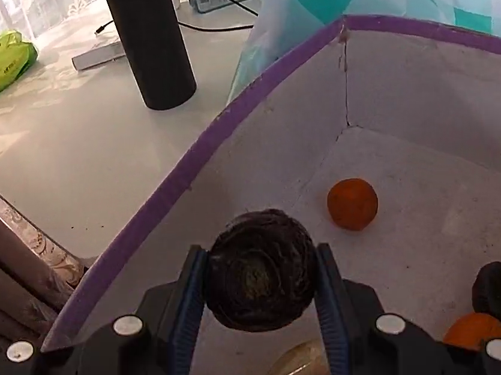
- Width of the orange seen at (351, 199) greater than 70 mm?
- no
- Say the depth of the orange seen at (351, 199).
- The orange seen at (351, 199) appears at a camera distance of 0.253 m.
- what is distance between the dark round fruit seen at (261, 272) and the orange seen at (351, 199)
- The actual distance between the dark round fruit seen at (261, 272) and the orange seen at (351, 199) is close to 0.156 m.
